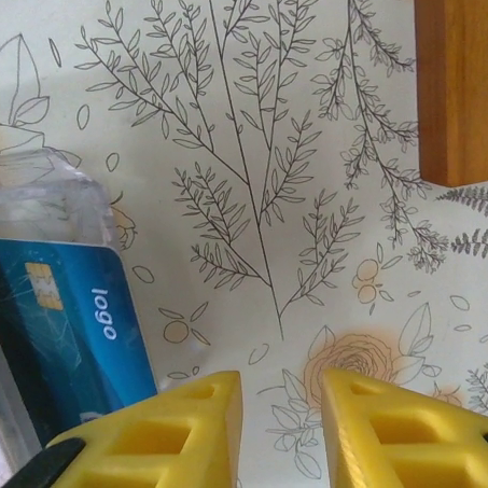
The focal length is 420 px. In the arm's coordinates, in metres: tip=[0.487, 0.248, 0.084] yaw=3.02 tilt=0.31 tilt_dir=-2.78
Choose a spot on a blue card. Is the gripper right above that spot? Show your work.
Blue card: at (59, 316)
Going straight down, the gripper lands at: (230, 276)
Error right in the picture ≈ -0.046 m
Error up in the picture ≈ 0.019 m (as if seen from straight overhead; perspective puts the point's pixel below the landing spot)
Picture right, in the arm's axes = (cos(yaw), sin(yaw)) = (cos(3.02), sin(3.02)) = (-0.993, 0.121)
Picture up, in the arm's axes = (-sin(yaw), cos(yaw)) = (-0.121, -0.993)
Move = error right × picture right + error up × picture up = -0.046 × (-0.993, 0.121) + 0.019 × (-0.121, -0.993) = (0.043, -0.024) m
New position = tip + move = (0.487, 0.248) + (0.043, -0.024) = (0.530, 0.224) m
Distance to move = √(0.043² + (-0.024)²) = 0.049 m
Lined up (within 0.02 m)? 0.049 ≥ 0.02, so no
